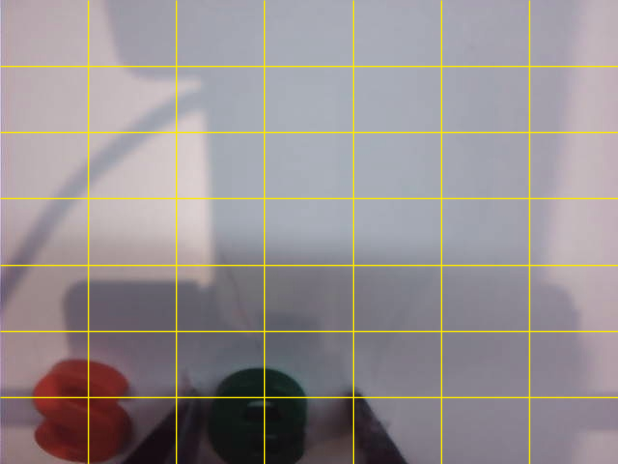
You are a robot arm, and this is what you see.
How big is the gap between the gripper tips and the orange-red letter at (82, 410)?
4.2 centimeters
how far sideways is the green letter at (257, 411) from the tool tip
0.4 centimeters left
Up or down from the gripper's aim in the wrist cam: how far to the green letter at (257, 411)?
0.5 centimeters down
